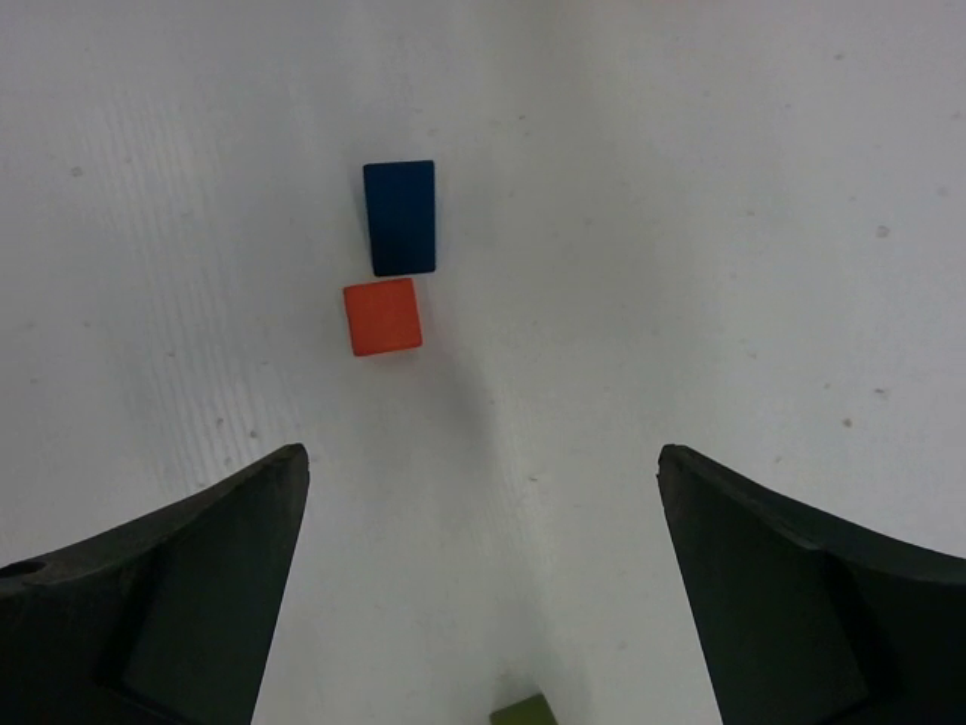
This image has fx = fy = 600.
the blue wedge located at <399, 216> distance from the orange-red block located at <379, 316>: 4.8 cm
the orange-red block located at <379, 316> width across: 2.8 cm
